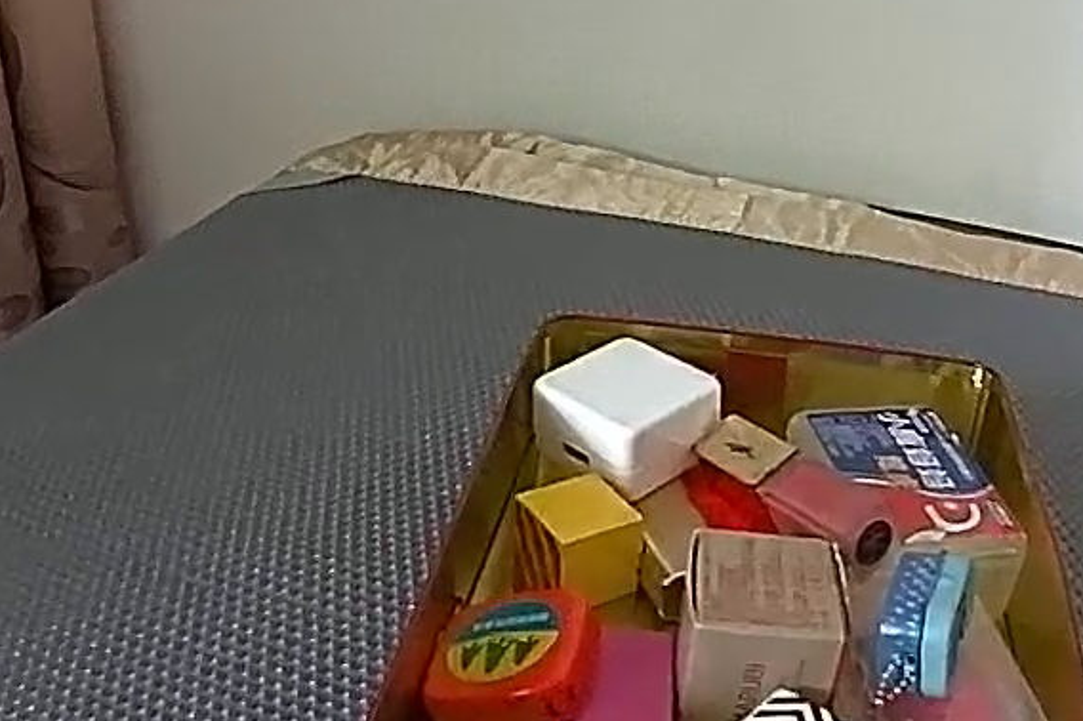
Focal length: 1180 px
If this photo were rotated 180 degrees, would the beige carton @ [752, 620] end up left of centre? Format: JSON -> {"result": "yes"}
Turn the image upside down: which of the yellow block @ [580, 525] or the orange tape measure would now appear higher? Format: JSON -> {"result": "the orange tape measure"}
